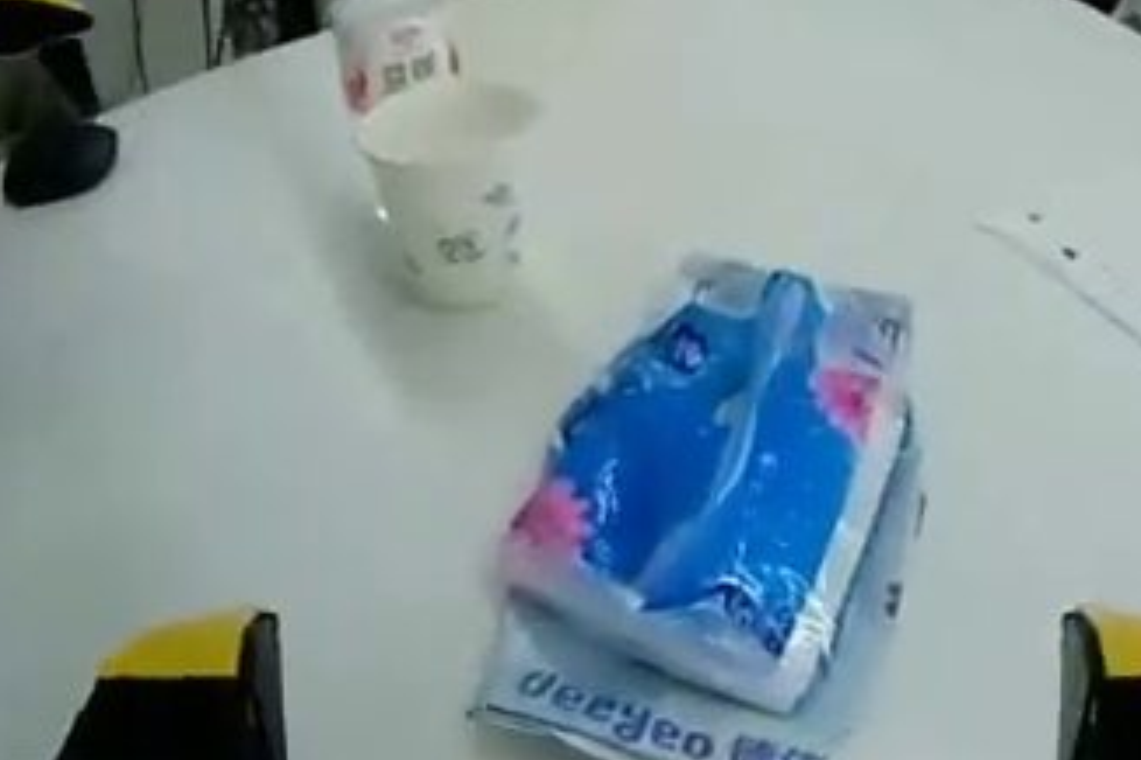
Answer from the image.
> From the camera, how far is the paper cup? No need to be exact.
27 centimeters
> How far is the bottle from me, looking through this camera? No need to be exact.
28 centimeters
> Can you estimate how long the paper cup is? No need to be exact.
10 centimeters
